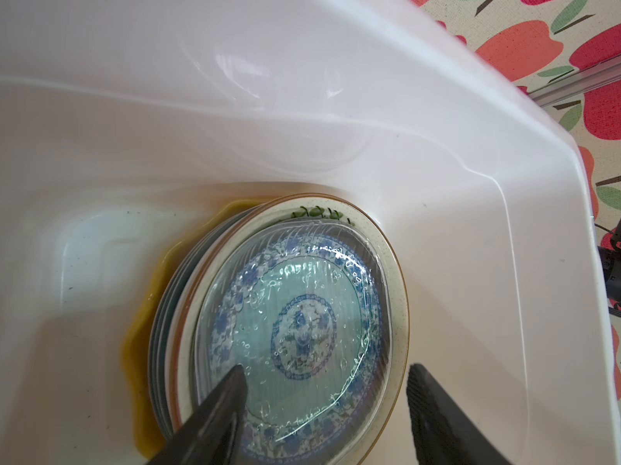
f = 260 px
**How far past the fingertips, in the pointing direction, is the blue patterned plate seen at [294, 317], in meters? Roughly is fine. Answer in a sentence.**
Along the gripper's pointing direction, the blue patterned plate seen at [294, 317] lies ahead of the fingertips by 0.07 meters.

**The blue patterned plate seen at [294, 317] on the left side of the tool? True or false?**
true

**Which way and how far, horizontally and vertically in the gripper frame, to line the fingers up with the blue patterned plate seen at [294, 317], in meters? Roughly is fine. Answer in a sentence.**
To center the blue patterned plate seen at [294, 317] on the tool axis, the gripper moves 0.02 meters to the left and 0.04 meters down.

